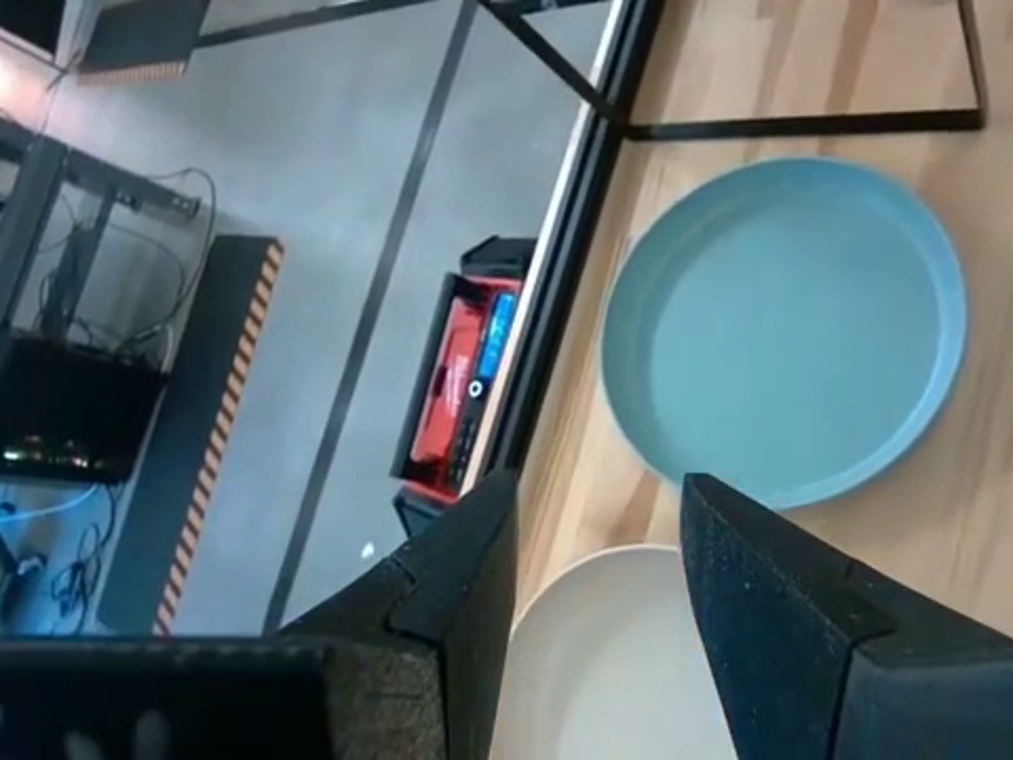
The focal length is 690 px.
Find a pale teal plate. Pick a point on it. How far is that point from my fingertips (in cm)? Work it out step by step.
Where the fingertips would meet: at (610, 505), depth ~ 11.0 cm
Pale teal plate: at (784, 319), depth ~ 36.1 cm
Ahead = object depth - fingertip depth = 36.1 - 11.0 = 25.1 cm
Right of the fingertips ~ 11.5 cm
Down from the fingertips ~ -5.4 cm
Total distance = sqrt(ahead**2 + right**2 + down**2) = sqrt(25.1**2 + 11.5**2 + (-5.4)**2) = 28.1 cm
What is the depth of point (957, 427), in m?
0.31
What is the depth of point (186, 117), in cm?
304.3
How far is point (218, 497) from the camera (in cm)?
222.8
